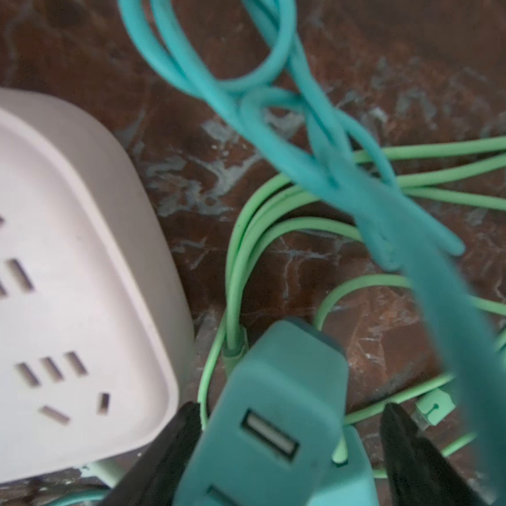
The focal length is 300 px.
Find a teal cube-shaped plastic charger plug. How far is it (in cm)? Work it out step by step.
Position in the image: (273, 433)
Opposite edges: (217, 404), (331, 459)
Size in pixels = sqrt((331 - 217)^2 + (459 - 404)^2) = 127 px
Physical size ≈ 2.6 cm
Distance = focal length * physical size / size in pixels = 300 * 2.6 / 127 = 6.1 cm
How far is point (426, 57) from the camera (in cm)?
8.4
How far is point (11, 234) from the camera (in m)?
0.063
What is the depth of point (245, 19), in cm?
7.7
